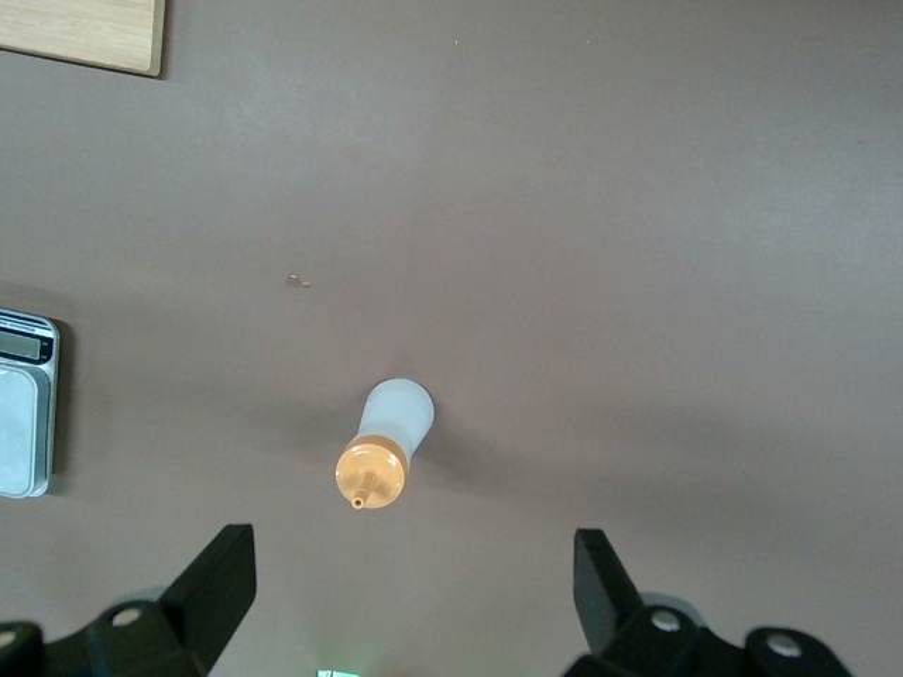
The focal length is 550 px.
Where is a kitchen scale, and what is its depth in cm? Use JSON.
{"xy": [30, 339], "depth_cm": 56.2}
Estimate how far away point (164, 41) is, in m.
0.518
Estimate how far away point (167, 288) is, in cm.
56.3
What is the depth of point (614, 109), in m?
0.499
